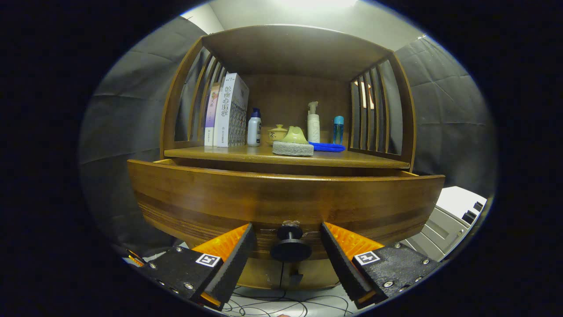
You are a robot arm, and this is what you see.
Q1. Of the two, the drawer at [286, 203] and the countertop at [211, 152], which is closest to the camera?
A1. the drawer

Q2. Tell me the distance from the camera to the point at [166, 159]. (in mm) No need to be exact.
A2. about 222mm

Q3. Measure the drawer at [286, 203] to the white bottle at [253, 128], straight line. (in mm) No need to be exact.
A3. about 348mm

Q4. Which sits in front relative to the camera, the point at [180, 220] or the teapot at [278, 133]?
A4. the point at [180, 220]

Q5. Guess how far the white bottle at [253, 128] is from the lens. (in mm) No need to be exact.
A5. about 427mm

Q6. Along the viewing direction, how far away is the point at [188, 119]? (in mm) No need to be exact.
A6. about 309mm

